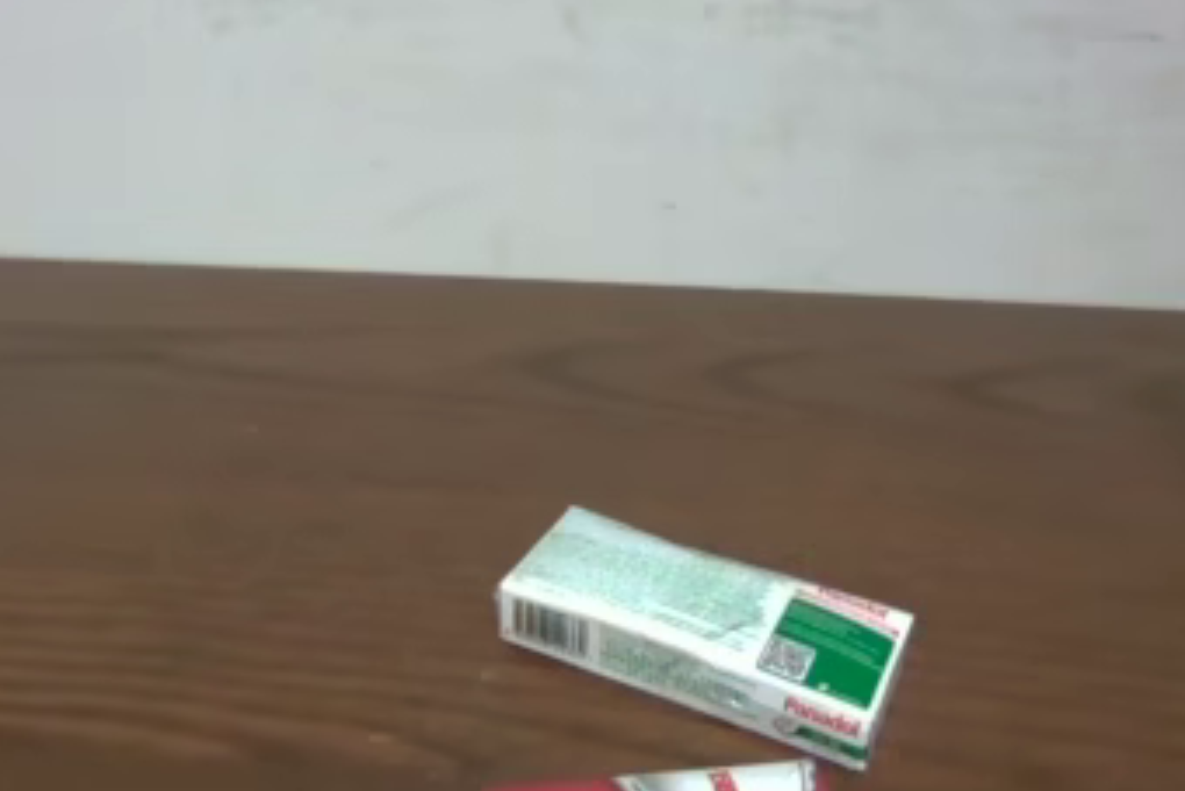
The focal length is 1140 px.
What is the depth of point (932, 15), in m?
0.524
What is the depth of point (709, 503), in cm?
44.1
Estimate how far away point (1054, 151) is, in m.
0.559
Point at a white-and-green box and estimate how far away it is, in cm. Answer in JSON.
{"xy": [719, 635], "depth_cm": 33.0}
